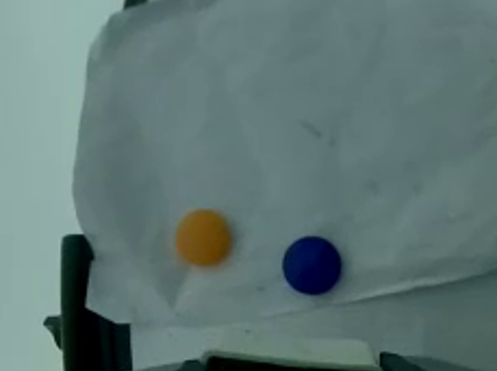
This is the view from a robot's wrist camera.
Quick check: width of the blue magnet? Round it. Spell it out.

Three centimetres

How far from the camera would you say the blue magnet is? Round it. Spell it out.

Sixteen centimetres

